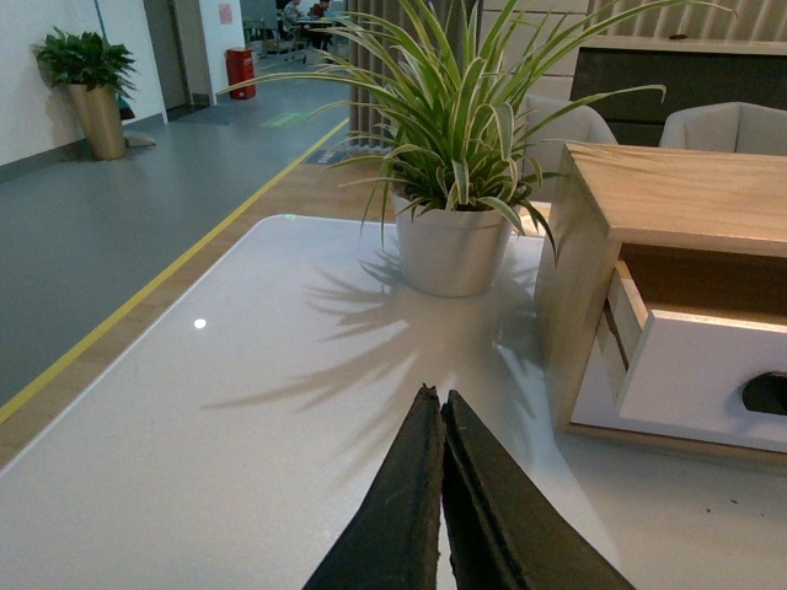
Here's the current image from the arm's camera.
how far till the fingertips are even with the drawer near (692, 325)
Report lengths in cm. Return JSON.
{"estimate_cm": 15.1}

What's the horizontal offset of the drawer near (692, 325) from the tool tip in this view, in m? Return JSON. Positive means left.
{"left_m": -0.158}

